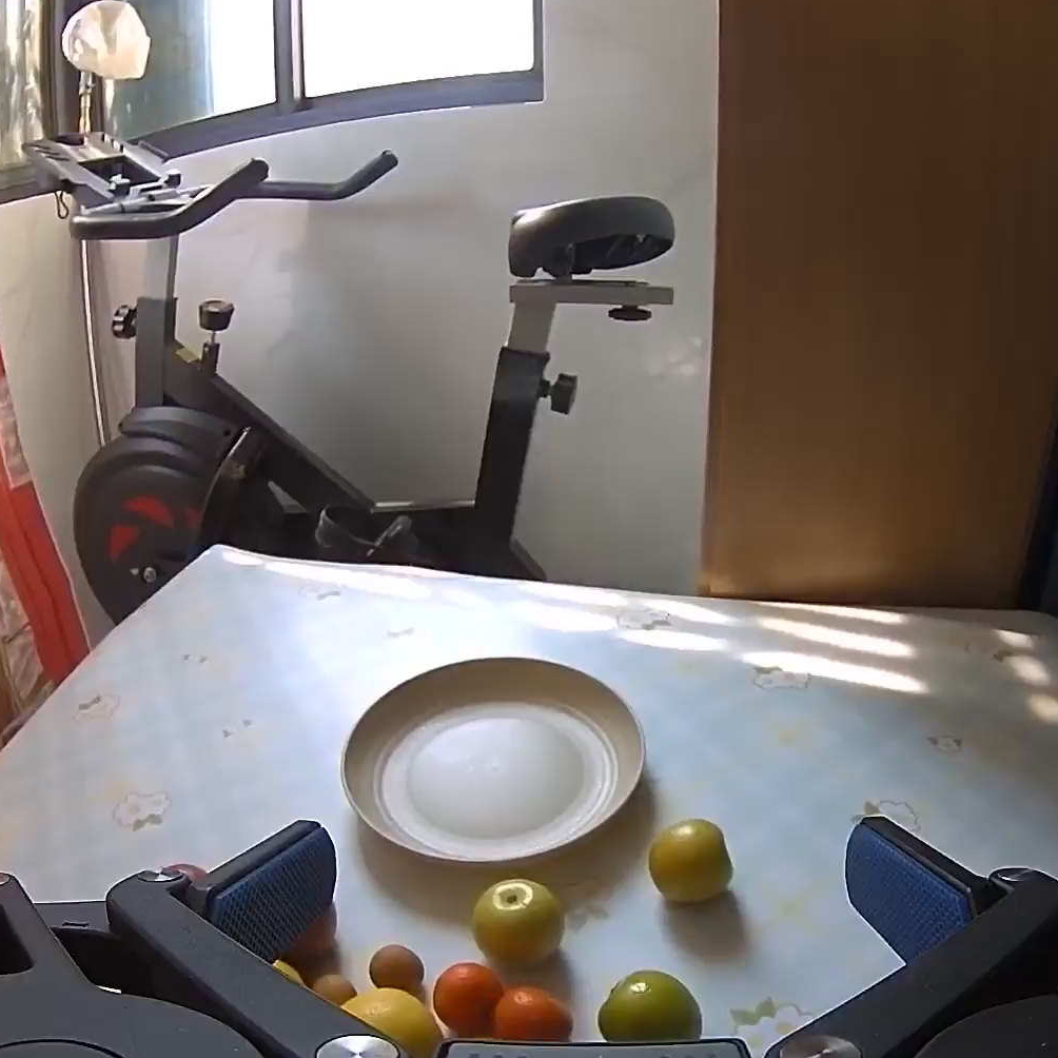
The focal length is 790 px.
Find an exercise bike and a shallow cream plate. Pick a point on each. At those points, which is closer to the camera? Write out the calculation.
Exercise bike: at (196, 467), depth ≈ 108.7 cm
Shallow cream plate: at (507, 758), depth ≈ 53.2 cm
Depths: 53.2 < 108.7
Closer: shallow cream plate
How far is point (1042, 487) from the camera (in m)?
0.648
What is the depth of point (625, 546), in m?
1.433
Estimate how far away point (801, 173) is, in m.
0.523
